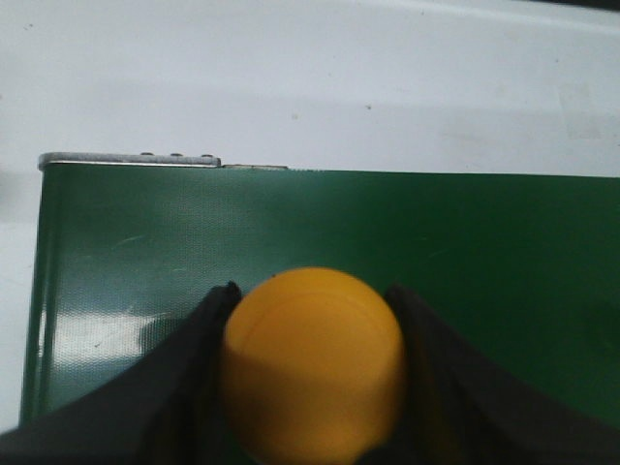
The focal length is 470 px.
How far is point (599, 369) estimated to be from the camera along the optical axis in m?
0.24

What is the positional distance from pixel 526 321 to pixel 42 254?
231 millimetres

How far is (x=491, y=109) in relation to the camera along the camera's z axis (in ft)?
1.17

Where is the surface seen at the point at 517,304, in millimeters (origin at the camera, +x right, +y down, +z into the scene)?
(106, 48, 245)

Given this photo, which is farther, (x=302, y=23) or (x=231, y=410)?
(x=302, y=23)

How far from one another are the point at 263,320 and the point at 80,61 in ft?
0.87

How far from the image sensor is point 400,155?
1.086ft

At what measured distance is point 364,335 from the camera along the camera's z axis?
10.0 cm

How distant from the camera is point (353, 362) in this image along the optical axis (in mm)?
97

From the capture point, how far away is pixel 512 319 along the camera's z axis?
0.24 meters

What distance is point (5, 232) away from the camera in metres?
0.27

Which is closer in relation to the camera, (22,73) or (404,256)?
(404,256)

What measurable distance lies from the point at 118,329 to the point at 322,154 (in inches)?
6.72

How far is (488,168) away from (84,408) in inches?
12.74

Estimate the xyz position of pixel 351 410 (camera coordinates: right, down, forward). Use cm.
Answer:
(0.8, 4.0, 9.5)

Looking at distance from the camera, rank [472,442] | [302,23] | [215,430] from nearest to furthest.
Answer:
[472,442] → [215,430] → [302,23]

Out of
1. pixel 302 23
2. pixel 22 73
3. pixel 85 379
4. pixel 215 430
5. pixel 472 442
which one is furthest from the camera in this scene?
pixel 302 23

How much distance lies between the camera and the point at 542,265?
253 millimetres

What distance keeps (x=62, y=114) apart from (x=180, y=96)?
0.07 meters

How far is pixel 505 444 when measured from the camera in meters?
0.06

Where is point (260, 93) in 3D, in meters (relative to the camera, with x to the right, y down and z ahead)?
(-0.034, -0.079, 0.320)

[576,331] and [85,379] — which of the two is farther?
[576,331]

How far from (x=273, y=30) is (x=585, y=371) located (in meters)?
0.28
